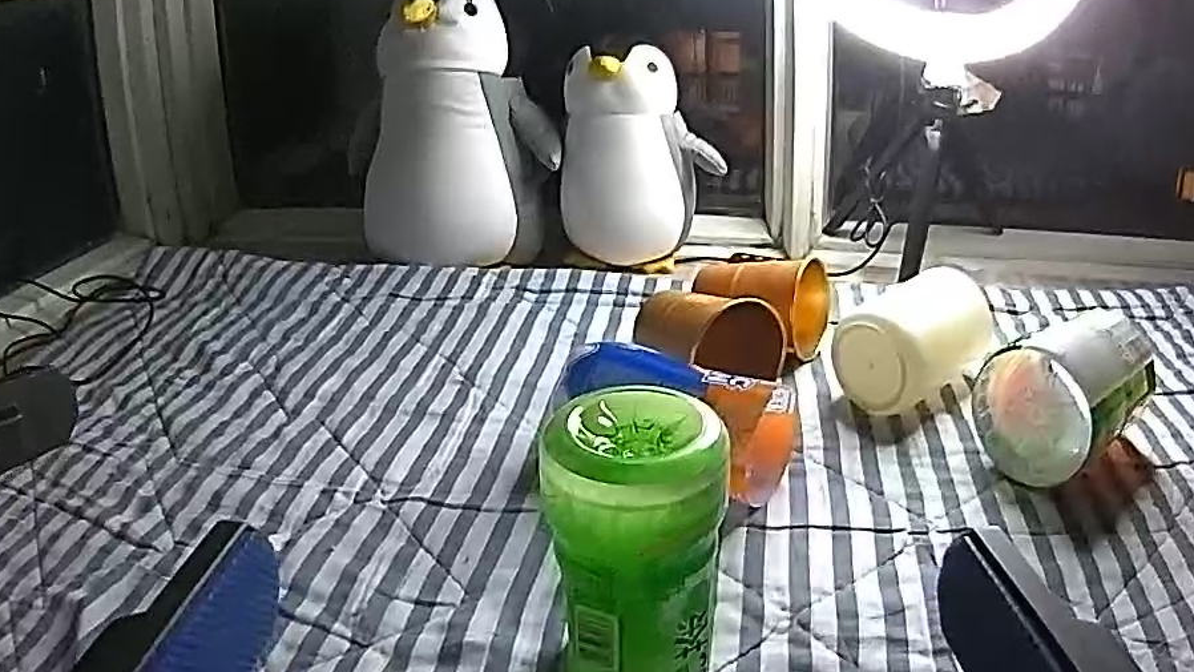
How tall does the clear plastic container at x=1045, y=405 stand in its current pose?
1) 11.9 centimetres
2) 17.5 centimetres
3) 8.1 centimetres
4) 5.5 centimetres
3) 8.1 centimetres
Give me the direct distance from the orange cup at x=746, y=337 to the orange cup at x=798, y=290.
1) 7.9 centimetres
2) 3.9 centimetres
1) 7.9 centimetres
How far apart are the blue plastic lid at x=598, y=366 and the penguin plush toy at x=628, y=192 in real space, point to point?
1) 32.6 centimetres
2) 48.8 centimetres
1) 32.6 centimetres
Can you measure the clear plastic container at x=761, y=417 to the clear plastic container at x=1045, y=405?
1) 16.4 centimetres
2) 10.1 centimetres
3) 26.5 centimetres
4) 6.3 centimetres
1) 16.4 centimetres
